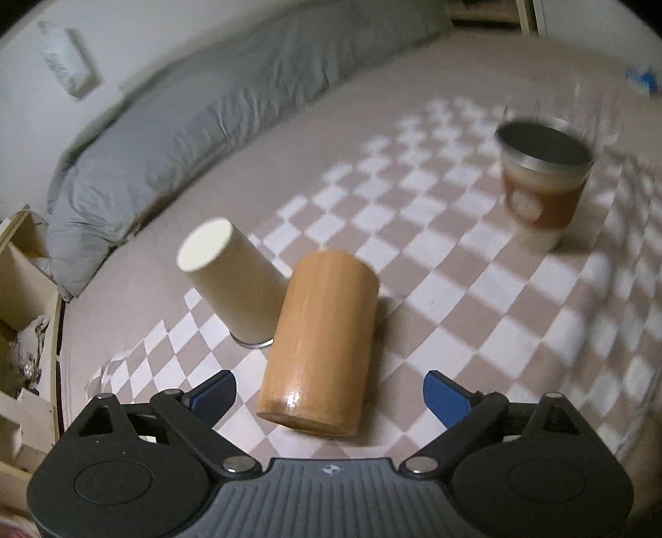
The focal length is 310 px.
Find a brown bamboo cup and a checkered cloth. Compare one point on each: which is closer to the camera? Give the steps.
Brown bamboo cup: pixel (313, 383), depth ≈ 17.4 cm
Checkered cloth: pixel (479, 309), depth ≈ 22.9 cm
Comparison: 17.4 < 22.9
Closer to the camera: brown bamboo cup
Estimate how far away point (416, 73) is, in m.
0.74
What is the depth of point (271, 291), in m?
0.26
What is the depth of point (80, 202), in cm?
62.6
